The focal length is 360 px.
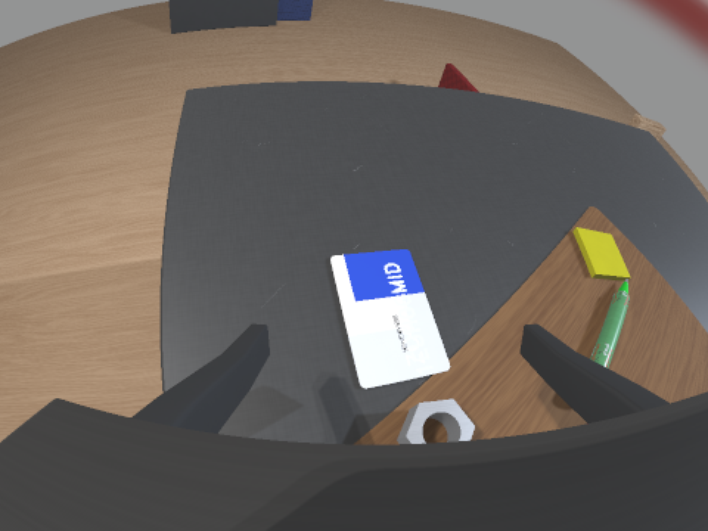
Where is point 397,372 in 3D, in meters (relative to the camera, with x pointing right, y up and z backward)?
(0.023, -0.058, -0.189)

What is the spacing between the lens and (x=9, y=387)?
0.762 m

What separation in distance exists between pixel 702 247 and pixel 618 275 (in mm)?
283

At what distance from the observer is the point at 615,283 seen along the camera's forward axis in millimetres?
258

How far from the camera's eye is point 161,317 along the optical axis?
0.185 m

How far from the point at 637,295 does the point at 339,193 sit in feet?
0.926

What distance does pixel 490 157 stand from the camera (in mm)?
326

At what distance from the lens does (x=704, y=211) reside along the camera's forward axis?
16.13 inches

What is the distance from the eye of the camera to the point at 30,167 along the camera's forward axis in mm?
1284

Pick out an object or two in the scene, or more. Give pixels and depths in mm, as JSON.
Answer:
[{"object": "nut", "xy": [444, 416], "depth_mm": 168}, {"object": "tile", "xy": [601, 254], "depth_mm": 266}, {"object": "marker", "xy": [611, 326], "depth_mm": 213}, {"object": "card", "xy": [387, 317], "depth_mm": 207}]

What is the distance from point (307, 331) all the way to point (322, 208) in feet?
0.305

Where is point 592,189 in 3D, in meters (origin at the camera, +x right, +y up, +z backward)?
(0.269, 0.087, -0.337)

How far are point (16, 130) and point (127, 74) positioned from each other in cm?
84.3

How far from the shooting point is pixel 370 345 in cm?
19.5

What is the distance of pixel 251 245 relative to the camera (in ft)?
0.731

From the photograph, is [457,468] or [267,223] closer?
[457,468]

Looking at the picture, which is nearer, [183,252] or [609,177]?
[183,252]
